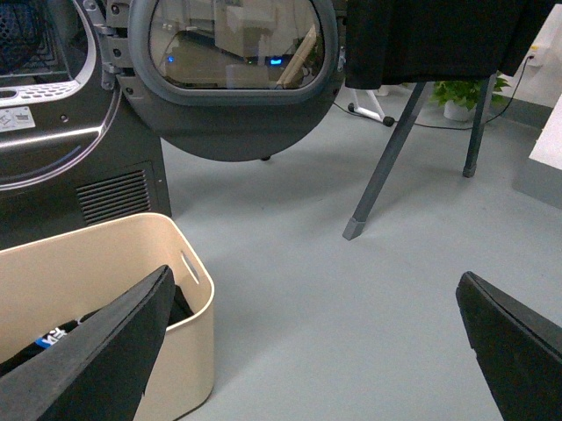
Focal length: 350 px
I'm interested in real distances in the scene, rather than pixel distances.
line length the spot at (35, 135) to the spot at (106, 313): 817 mm
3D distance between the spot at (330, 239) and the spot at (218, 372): 521 mm
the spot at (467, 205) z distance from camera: 1264 mm
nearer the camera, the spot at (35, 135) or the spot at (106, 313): the spot at (106, 313)
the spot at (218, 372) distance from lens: 637 mm
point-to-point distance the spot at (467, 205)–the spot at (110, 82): 1190 mm
